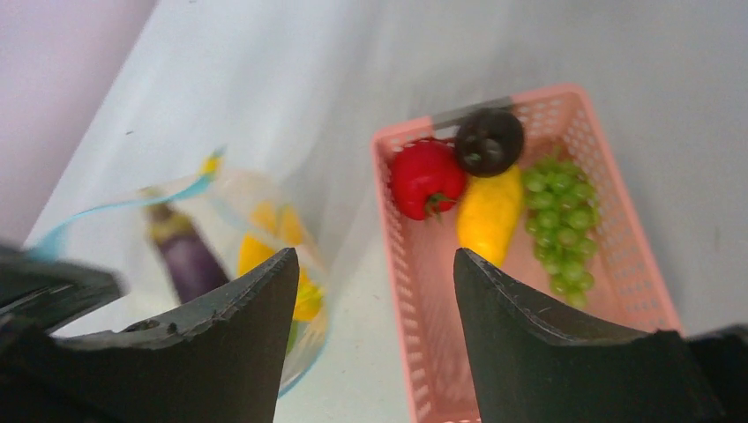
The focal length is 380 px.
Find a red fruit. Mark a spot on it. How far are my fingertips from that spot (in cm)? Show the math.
Where the fingertips would meet: pixel (375, 256), depth: about 14.9 cm
Red fruit: pixel (430, 178), depth: about 37.2 cm
Forward = object depth - fingertip depth = 37.2 - 14.9 = 22.3 cm
Right of the fingertips: about 5.2 cm
Down from the fingertips: about -5.1 cm
Total distance = sqrt(forward^2 + right^2 + down^2) = sqrt(22.3^2 + 5.2^2 + (-5.1)^2) = 23.5 cm
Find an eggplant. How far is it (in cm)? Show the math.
Location: (489, 137)
Edge pixels: (454, 142), (524, 142)
Size in pixels = 524 - 454 = 70 px
Physical size: about 6.2 cm
Depth = focal length * physical size / size in pixels = 380 * 6.2 / 70 = 33.7 cm
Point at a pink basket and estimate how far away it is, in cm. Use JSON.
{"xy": [630, 299], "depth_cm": 32.8}
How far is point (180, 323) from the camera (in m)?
0.076
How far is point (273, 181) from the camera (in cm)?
49.7
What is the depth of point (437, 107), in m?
0.476
